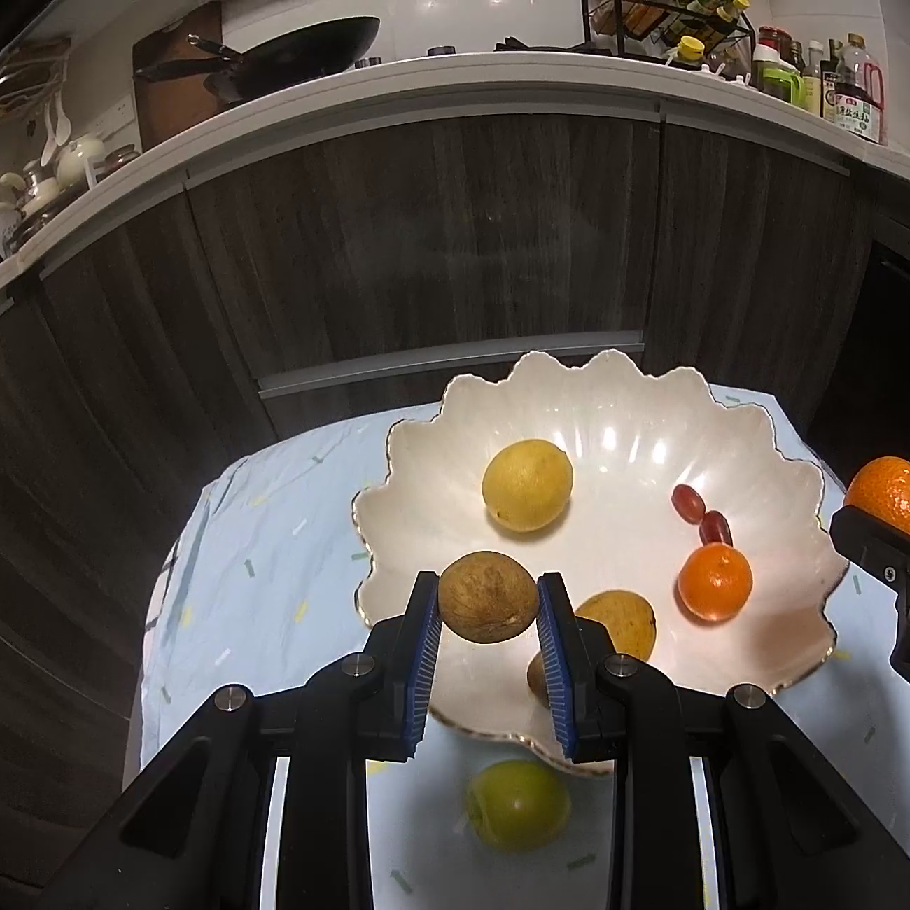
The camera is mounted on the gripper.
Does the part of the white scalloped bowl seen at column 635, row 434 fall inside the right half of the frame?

Yes.

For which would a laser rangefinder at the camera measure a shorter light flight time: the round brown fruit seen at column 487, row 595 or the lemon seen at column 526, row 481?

The round brown fruit.

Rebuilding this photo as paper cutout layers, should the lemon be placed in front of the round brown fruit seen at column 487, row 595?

No.

